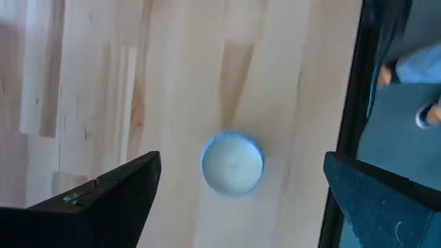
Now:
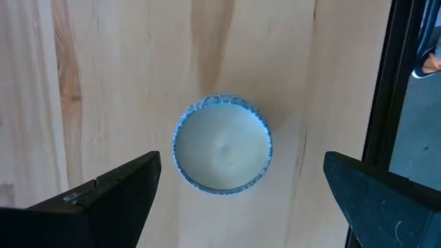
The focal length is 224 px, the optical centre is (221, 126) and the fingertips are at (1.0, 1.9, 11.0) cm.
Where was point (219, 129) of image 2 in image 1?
[230, 153]
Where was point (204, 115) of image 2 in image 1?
[223, 143]
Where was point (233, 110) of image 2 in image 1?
[240, 142]
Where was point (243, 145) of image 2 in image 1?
[245, 164]
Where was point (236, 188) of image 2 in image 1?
[239, 193]
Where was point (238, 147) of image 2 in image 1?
[241, 166]
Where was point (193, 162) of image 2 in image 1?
[213, 173]
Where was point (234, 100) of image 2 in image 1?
[242, 135]
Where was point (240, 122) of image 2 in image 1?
[244, 150]
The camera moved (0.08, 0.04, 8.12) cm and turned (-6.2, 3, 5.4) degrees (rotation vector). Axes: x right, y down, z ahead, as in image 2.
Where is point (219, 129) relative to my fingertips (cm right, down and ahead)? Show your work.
Same point in image 1: (230, 153)
Lens distortion: small
Without the rotation = (230, 153) rotated by (6.2, -3, -5.4) degrees = (220, 128)
Shift in x = 220 - 219 = 1 px, too small to triangulate
Depth ≈ 13.3 cm
Right of the camera = (x - centre x) × depth / focal length = (219 - 221) × 13.3 / 224 = -0.1 cm
Down from the camera = (y - centre y) × depth / focal length = (129 - 126) × 13.3 / 224 = 0.2 cm
From the fingertips = (right, down, depth) - fingertips = (-0.1, 0.2, 13.3) - (1.0, 1.9, 11.0) = (-1.1, -1.7, 2.3) cm
Would closing now pinch that exact spot? no
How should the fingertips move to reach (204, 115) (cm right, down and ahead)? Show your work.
Same point in image 1: (223, 143)
Lens distortion: small
Without the rotation = (223, 143) rotated by (6.2, -3, -5.4) degrees = (212, 119)
Shift in x = 212 - 204 = 8 px, too small to triangulate
Depth ≈ 13.0 cm
Right of the camera = (x - centre x) × depth / focal length = (204 - 221) × 13.0 / 224 = -1.0 cm
Down from the camera = (y - centre y) × depth / focal length = (115 - 126) × 13.0 / 224 = -0.6 cm
From the fingertips = (right, down, depth) - fingertips = (-1.0, -0.6, 13.0) - (1.0, 1.9, 11.0) = (-2.0, -2.5, 2.0) cm
Would closing now pinch that exact spot? no
